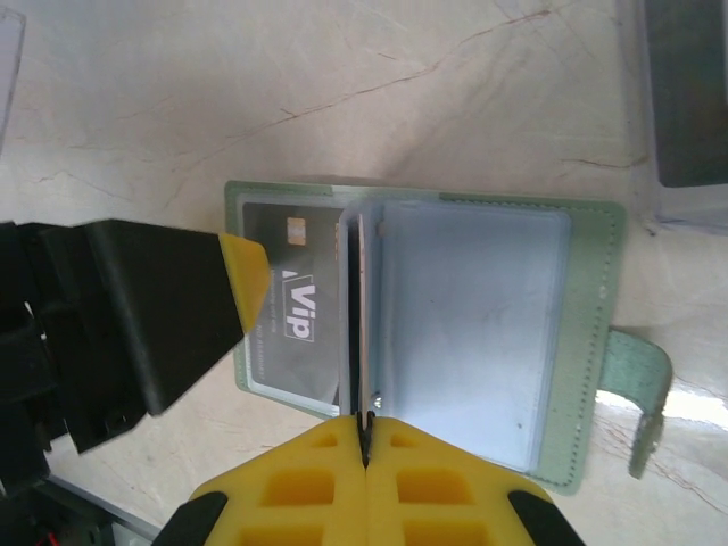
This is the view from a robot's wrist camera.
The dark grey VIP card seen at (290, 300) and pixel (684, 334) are 0.14 m apart.
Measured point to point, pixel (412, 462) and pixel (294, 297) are 0.13 m apart.
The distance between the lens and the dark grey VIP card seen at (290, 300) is 0.19 m.
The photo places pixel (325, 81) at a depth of 0.17 m.
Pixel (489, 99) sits 0.15 m from the camera.
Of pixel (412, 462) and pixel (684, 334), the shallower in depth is pixel (412, 462).
